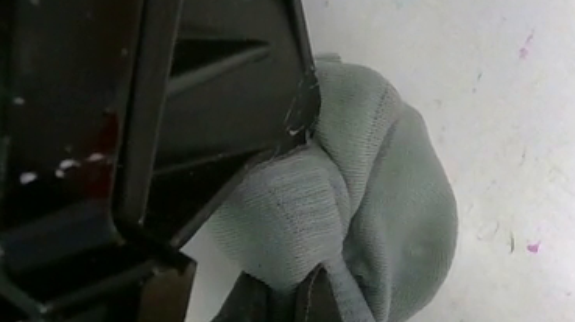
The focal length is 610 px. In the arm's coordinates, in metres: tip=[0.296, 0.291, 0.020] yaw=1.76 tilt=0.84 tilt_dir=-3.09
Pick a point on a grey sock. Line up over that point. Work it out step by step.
Grey sock: at (387, 195)
Where the gripper would land: (281, 271)
Gap right in the picture ≈ 0.024 m
Gap up in the picture ≈ 0.021 m
Picture right, in the arm's axes = (cos(yaw), sin(yaw)) = (cos(1.76), sin(1.76)) = (-0.188, 0.982)
Picture up, in the arm's axes = (-sin(yaw), cos(yaw)) = (-0.982, -0.188)
Move = gap right × picture right + gap up × picture up = 0.024 × (-0.188, 0.982) + 0.021 × (-0.982, -0.188) = (-0.025, 0.020) m
Goal = tip + move = (0.296, 0.291) + (-0.025, 0.020) = (0.271, 0.311) m
Distance to move = √((-0.025)² + 0.020²) = 0.032 m
Already lined up (within 0.02 m)? 0.032 ≥ 0.02, so no
